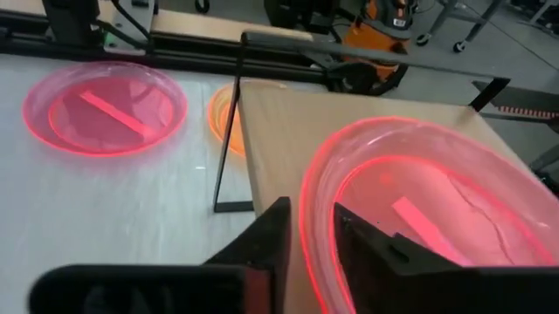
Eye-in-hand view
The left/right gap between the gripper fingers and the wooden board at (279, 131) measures 11 mm to the left.
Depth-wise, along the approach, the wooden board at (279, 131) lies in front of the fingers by 50 mm.
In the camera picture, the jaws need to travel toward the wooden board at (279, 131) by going up.
